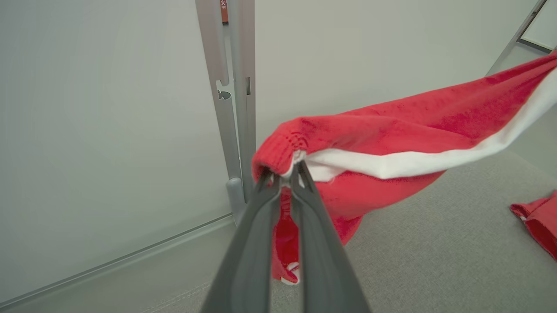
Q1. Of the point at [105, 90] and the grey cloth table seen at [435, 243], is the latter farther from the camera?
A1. yes

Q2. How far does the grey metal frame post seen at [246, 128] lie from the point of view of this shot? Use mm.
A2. 424 millimeters

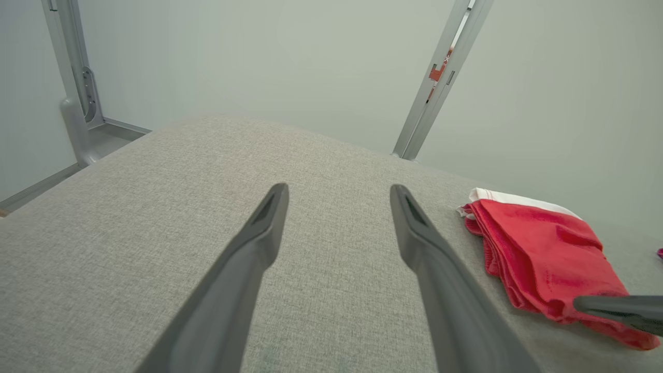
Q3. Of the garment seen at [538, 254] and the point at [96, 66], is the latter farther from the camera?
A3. yes

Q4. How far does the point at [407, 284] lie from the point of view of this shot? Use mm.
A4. 222 millimeters

